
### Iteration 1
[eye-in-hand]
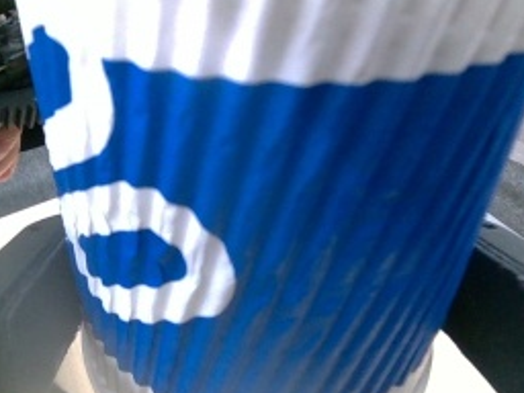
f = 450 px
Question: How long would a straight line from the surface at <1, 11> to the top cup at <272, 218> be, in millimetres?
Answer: roughly 106 mm

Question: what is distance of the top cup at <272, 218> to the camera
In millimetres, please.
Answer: roughly 50 mm

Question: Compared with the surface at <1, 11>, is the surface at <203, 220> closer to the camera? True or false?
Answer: true


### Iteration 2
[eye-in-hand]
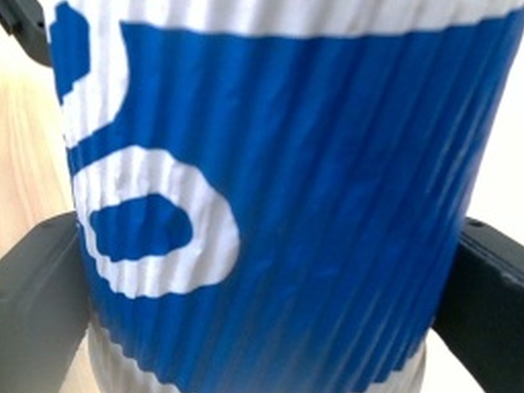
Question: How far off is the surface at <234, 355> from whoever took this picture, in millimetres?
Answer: roughly 62 mm

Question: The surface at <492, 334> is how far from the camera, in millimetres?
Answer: roughly 77 mm

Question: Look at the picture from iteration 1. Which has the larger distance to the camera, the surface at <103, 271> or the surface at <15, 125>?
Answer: the surface at <15, 125>

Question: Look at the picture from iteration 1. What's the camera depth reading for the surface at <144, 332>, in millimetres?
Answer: roughly 62 mm

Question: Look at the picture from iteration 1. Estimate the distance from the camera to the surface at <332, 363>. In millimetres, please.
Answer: roughly 62 mm

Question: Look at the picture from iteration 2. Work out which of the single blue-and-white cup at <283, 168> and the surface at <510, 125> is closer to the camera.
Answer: the single blue-and-white cup at <283, 168>

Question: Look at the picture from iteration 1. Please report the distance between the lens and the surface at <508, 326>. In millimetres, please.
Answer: roughly 75 mm

